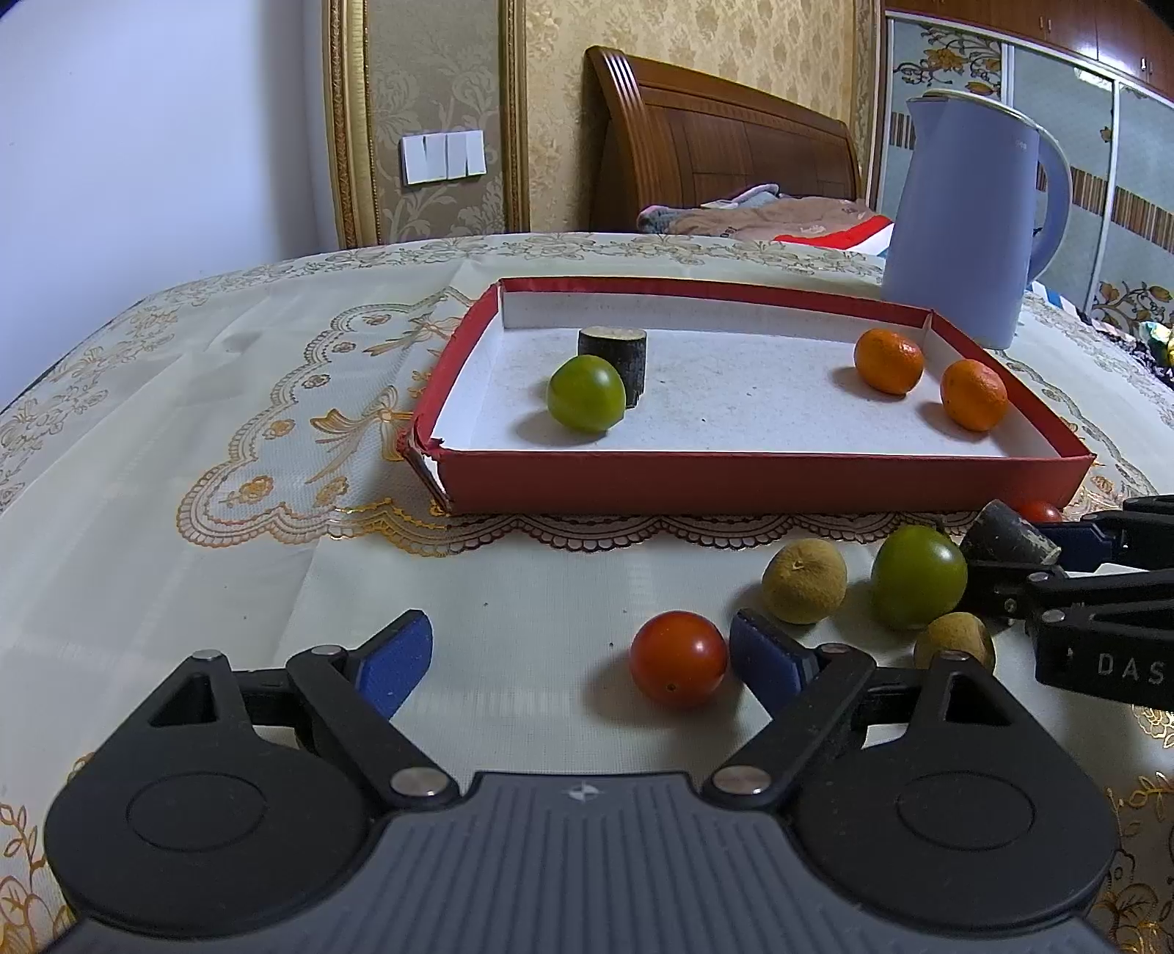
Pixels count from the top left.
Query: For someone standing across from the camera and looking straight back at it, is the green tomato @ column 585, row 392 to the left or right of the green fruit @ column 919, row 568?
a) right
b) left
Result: a
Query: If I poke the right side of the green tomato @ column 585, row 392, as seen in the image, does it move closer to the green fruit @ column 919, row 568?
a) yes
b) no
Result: b
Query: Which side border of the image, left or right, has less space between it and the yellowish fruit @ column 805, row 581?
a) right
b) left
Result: a
